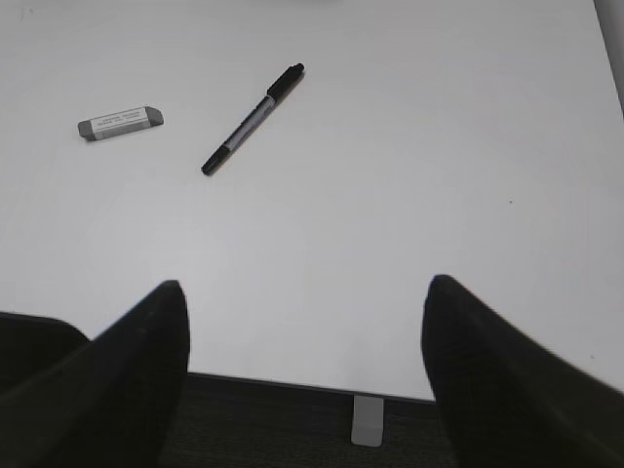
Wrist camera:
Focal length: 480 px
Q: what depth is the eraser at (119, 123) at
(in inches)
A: 15.3 inches
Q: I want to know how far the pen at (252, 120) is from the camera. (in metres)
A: 0.398 metres
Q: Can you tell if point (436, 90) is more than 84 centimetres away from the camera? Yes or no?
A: no
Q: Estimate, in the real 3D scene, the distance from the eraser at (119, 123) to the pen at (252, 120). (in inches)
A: 4.2 inches
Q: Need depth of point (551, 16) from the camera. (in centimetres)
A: 48.5 centimetres
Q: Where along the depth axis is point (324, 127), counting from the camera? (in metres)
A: 0.409 metres
